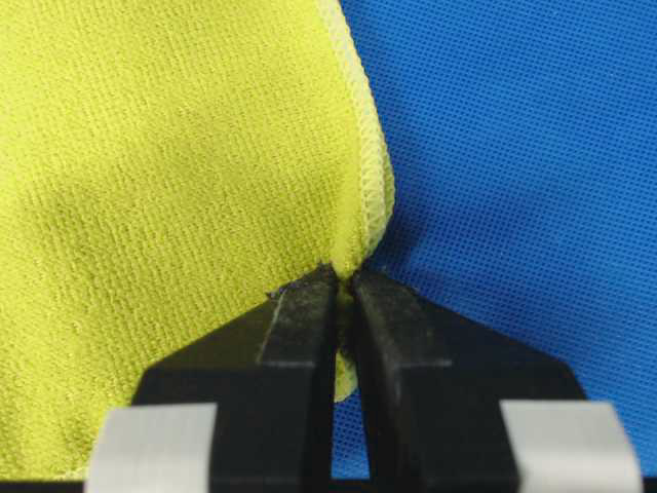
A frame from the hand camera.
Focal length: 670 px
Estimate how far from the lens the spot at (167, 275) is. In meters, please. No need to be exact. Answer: 0.18
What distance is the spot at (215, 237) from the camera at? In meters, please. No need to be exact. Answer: 0.18
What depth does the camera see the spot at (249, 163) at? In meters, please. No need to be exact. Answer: 0.18
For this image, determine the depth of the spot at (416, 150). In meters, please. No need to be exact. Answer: 0.18
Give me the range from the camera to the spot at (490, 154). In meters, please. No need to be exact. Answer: 0.18
